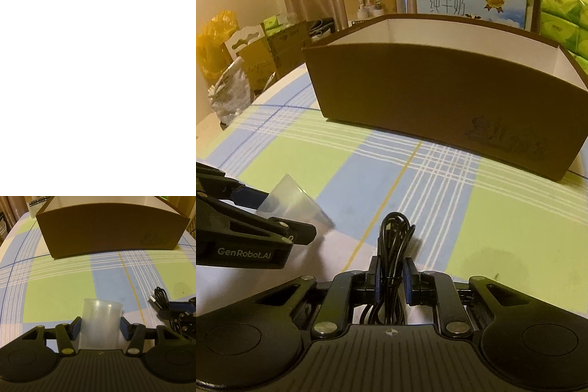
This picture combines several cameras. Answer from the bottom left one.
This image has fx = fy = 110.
Of the plastic cup located at 101,324 and the spot at 108,238, is the latter farther from the camera? Return a boolean.
True
which one closer to camera, the spot at 181,272 or the spot at 114,314? Reply in plain English.
The nearer one is the spot at 114,314.
Tell me if the spot at 102,218 is nearer to the camera than 300 millimeters. Return a boolean.
True
How much distance separates the camera from the spot at 88,251? Reply in plain English.
I'd estimate 242 millimeters.
